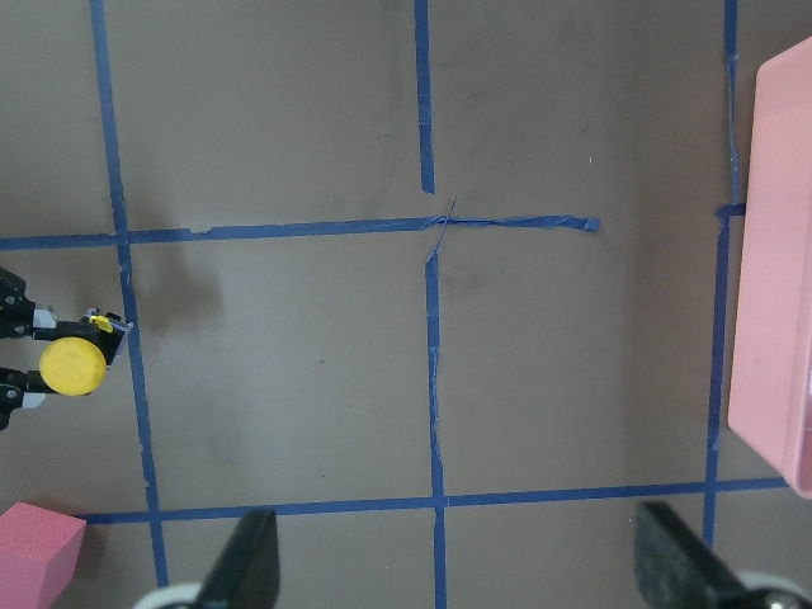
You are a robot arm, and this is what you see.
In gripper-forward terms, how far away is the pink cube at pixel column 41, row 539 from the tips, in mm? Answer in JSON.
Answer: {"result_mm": 286}
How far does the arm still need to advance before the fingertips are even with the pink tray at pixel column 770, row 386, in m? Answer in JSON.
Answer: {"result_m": 0.273}
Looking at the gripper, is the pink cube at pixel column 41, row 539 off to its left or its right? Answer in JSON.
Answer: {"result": "left"}
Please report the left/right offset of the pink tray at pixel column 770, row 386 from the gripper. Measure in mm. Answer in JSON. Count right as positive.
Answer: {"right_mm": 252}
